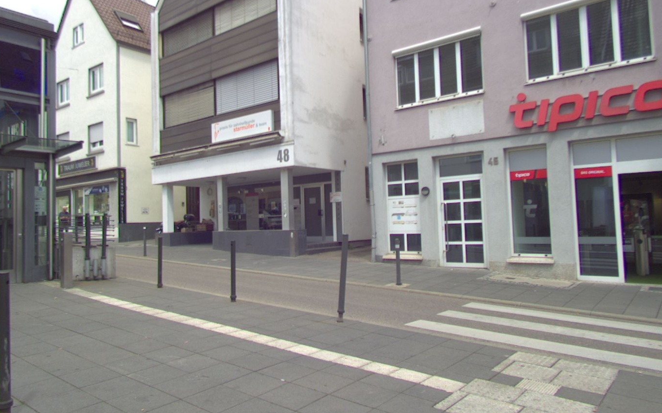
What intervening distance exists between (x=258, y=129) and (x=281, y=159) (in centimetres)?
145

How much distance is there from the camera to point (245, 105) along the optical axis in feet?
56.0

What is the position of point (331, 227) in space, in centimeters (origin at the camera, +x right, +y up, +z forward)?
(0, -77, 1813)

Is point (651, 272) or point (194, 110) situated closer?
point (651, 272)

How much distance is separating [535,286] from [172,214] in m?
14.6

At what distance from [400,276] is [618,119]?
543cm

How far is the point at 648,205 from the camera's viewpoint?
14.1m

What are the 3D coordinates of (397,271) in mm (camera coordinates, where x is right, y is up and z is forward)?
(1553, -1515, 11879)

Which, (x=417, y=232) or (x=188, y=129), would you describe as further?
(x=188, y=129)

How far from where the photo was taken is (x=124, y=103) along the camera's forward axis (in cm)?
2212

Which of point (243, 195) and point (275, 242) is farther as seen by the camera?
point (243, 195)

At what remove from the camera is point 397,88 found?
531 inches

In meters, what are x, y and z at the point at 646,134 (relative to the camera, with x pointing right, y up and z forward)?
(6.30, 1.42, 10.41)

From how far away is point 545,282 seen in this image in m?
10.4

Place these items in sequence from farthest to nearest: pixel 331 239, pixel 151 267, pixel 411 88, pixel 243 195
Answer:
pixel 243 195, pixel 331 239, pixel 411 88, pixel 151 267

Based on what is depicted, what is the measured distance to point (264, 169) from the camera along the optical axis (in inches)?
636

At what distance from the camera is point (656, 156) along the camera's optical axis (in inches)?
407

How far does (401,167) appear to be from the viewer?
13.6 metres

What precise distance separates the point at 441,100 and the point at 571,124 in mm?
3029

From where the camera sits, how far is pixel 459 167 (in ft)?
47.5

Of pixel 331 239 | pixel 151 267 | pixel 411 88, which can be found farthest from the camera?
pixel 331 239

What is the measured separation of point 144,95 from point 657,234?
68.8 feet

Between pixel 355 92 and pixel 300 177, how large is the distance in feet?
12.5
